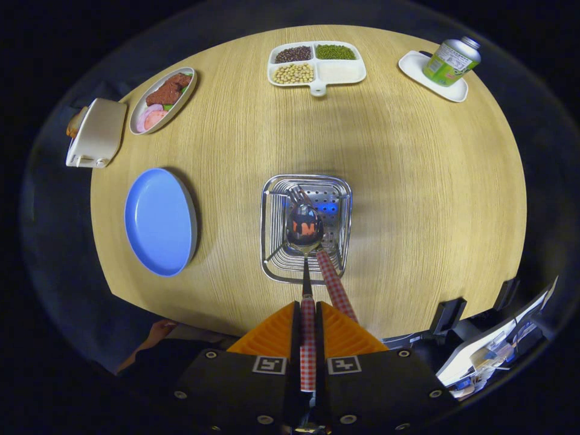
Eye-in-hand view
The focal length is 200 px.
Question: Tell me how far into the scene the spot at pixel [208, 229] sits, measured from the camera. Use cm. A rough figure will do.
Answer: I'd say 29 cm.

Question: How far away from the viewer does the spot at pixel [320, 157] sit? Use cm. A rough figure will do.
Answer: It's roughly 25 cm from the lens.

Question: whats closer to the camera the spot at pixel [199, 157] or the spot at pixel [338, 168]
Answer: Closer: the spot at pixel [338, 168]

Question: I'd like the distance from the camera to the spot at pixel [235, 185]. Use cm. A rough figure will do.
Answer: About 28 cm from the camera.

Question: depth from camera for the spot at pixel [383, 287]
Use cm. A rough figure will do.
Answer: Depth: 25 cm.

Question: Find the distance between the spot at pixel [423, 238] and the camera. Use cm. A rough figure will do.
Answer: Roughly 23 cm.

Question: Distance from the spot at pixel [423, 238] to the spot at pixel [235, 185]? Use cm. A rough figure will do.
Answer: Just about 28 cm.

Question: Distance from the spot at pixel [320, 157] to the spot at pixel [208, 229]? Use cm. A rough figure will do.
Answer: Around 21 cm.

